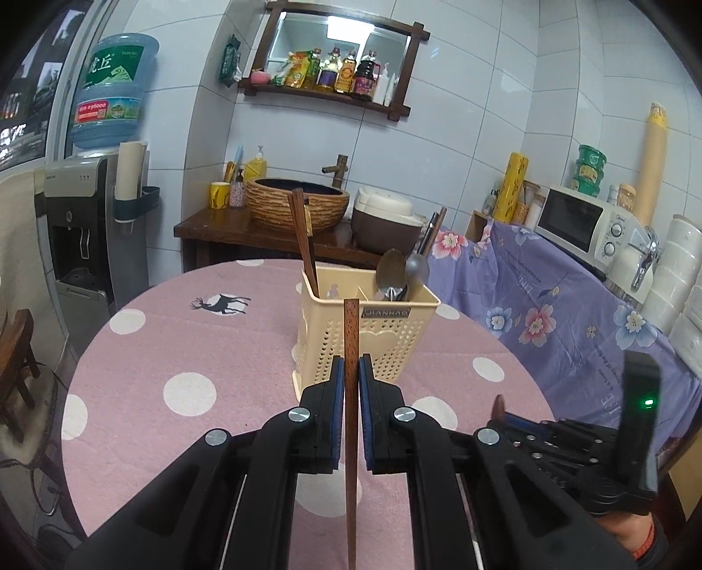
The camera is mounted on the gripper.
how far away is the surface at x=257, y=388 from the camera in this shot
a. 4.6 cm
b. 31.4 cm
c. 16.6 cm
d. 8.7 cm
b
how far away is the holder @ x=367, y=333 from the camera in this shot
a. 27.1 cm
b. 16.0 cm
a
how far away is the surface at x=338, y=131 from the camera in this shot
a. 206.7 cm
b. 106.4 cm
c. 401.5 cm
b
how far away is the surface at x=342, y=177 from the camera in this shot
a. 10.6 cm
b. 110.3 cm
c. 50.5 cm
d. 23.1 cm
b
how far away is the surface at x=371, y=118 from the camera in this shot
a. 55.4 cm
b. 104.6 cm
b
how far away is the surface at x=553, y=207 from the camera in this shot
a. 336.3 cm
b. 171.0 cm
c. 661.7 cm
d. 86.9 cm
d
